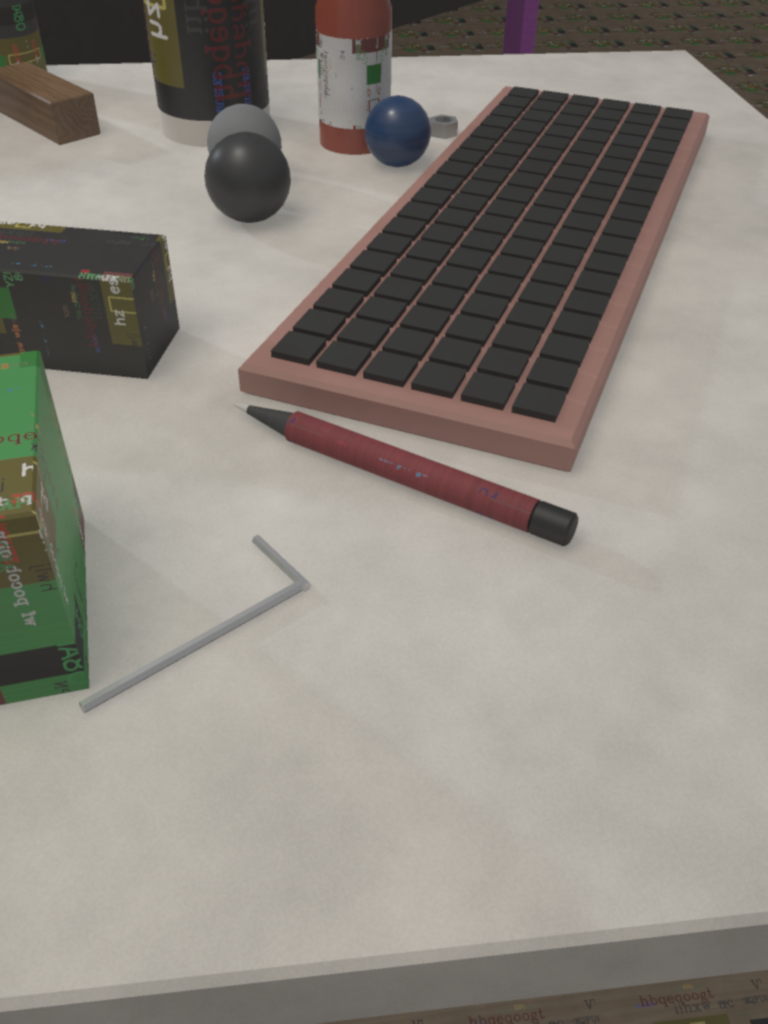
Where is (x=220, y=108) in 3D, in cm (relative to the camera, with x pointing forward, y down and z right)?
(54.6, -23.3, -9.4)

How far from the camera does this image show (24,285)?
35.4 cm

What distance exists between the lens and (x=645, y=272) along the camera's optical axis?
0.421 m

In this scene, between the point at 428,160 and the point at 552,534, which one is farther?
the point at 428,160

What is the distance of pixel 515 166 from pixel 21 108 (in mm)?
303

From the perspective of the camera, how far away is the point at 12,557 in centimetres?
22.4

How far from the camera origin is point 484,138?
531 mm

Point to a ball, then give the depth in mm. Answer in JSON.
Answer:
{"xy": [397, 131], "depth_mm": 513}

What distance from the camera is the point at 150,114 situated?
601 millimetres

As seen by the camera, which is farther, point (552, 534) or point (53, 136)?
point (53, 136)

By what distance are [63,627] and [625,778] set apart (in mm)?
148

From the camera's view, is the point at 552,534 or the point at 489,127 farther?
the point at 489,127

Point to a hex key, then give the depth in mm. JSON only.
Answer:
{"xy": [209, 634], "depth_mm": 271}

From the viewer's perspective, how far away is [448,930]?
211mm

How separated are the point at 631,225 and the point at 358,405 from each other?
0.186m

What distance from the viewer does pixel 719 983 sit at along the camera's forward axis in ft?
3.600

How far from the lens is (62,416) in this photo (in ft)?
1.167

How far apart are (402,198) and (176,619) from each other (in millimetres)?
280

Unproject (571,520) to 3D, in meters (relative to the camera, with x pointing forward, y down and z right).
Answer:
(0.298, 0.003, 0.059)
